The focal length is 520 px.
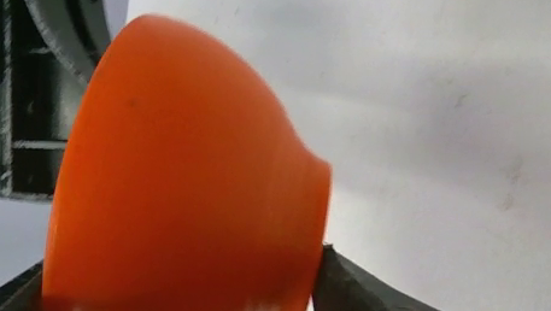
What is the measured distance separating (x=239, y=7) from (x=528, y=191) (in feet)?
0.898

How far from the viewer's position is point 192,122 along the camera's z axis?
0.366 ft

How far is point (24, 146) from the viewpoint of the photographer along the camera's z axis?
0.653 ft

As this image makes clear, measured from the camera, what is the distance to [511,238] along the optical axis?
230 mm

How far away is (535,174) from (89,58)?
0.616 feet

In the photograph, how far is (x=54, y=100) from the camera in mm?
207

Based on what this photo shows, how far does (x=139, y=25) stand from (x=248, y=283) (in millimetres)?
65

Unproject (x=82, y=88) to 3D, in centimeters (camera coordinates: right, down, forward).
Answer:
(-7.8, -2.7, 20.4)

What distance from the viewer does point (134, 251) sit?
10.2 centimetres

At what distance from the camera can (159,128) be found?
108 millimetres

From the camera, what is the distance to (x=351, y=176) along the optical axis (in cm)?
31.0

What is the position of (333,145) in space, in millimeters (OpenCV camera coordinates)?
(33, -6, 323)

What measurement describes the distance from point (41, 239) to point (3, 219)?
63 millimetres

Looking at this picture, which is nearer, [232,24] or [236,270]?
[236,270]

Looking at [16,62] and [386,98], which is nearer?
[16,62]

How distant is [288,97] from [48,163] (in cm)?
19.3

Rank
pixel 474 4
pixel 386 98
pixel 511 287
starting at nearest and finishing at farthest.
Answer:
pixel 511 287, pixel 474 4, pixel 386 98

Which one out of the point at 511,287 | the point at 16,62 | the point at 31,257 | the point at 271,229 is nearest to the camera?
the point at 271,229

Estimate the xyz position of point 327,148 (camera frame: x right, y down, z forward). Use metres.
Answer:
(0.030, -0.004, 0.329)

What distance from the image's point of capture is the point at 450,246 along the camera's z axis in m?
0.253

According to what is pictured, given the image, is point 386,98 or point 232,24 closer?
point 386,98

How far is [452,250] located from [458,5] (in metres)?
0.113

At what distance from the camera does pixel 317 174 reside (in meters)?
0.139
